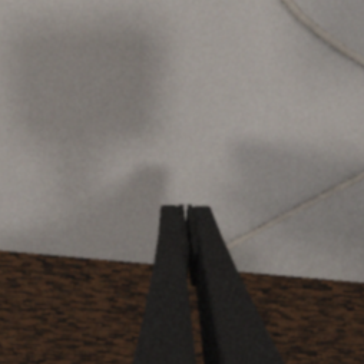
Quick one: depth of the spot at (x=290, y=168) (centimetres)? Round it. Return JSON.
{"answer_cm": 19}
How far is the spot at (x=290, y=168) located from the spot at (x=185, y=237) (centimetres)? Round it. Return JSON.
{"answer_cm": 11}
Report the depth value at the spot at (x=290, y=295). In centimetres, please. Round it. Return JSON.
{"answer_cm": 133}
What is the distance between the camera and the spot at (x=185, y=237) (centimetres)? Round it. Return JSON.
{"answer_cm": 10}
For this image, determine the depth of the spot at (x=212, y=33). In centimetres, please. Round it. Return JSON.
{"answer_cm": 15}
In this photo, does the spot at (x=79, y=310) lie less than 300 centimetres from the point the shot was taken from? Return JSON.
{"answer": true}
